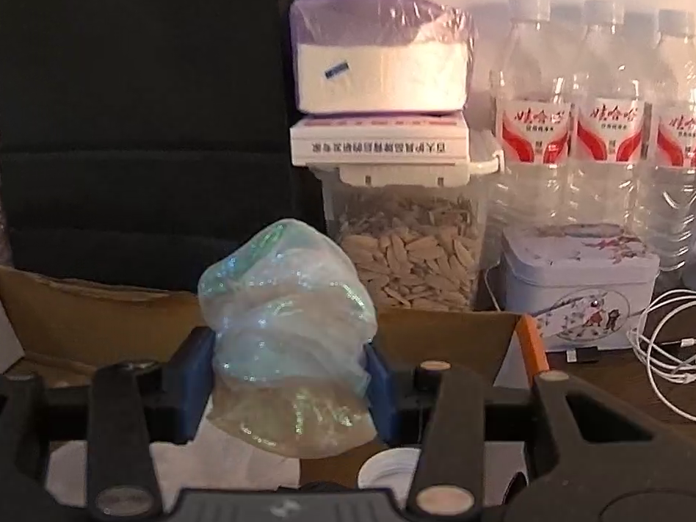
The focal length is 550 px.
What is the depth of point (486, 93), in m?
0.388
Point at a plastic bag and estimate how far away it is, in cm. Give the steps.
Position in the image: (286, 303)
Opposite edges: (217, 345), (375, 332)
Span in the image = sqrt((375 - 217)^2 + (345 - 332)^2) = 159 px
True span: about 3.8 cm
Depth = focal length * true span / span in the image = 550 * 3.8 / 159 = 13.1 cm
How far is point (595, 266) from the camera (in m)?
0.303
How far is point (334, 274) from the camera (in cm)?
13.4
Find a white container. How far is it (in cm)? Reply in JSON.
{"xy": [584, 280], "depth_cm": 30.4}
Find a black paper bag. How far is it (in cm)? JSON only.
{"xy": [144, 58], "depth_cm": 35.4}
